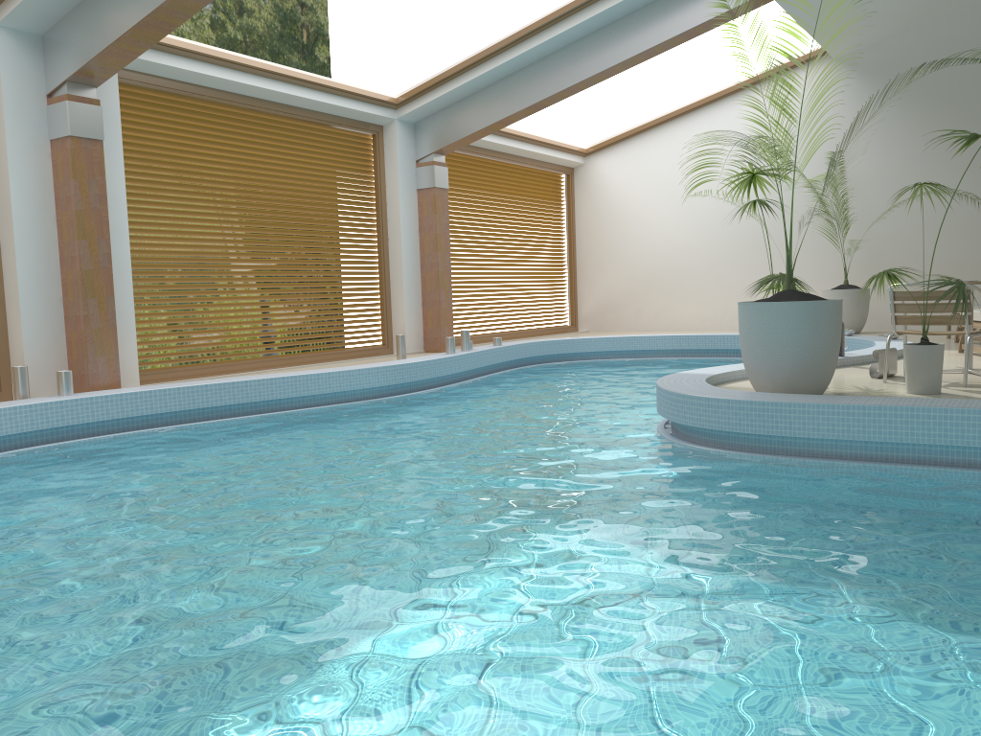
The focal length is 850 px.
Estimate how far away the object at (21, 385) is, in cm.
680.9
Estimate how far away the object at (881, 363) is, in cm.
667.6
